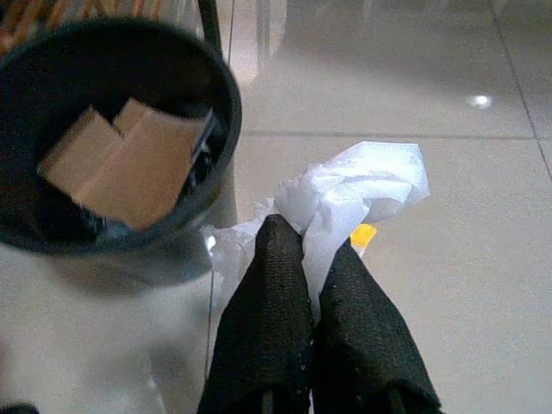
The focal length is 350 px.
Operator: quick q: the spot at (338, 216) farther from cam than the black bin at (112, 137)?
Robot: No
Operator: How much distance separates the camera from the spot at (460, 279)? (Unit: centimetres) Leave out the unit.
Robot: 52.4
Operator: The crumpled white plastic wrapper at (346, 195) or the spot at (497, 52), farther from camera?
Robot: spot at (497, 52)
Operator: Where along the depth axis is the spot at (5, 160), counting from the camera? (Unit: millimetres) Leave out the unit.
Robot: 364
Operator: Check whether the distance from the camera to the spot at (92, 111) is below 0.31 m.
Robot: No
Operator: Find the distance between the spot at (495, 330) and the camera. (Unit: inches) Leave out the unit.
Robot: 19.6
